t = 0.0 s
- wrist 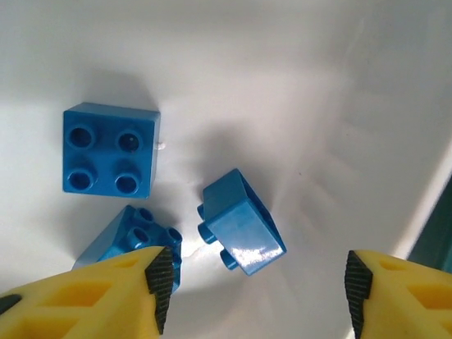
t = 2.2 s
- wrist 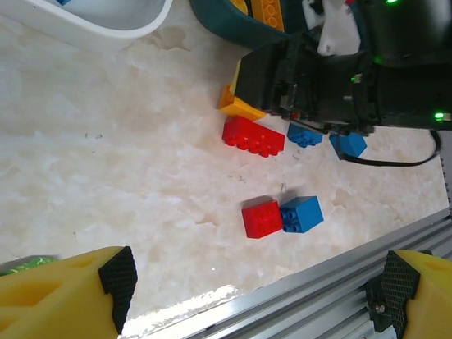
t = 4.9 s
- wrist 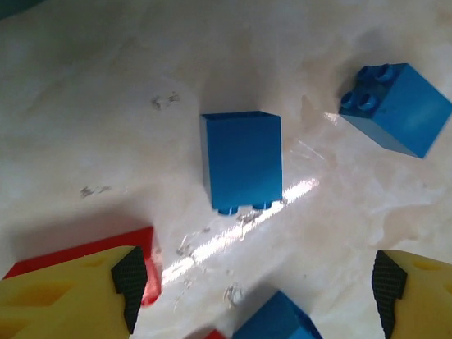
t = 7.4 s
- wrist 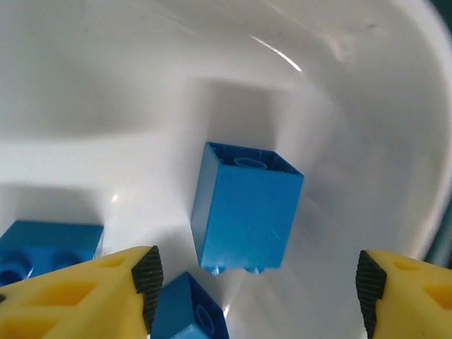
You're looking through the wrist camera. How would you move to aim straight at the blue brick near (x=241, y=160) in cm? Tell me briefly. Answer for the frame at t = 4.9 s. Correction is 0.8 cm to the left and 0.7 cm up.
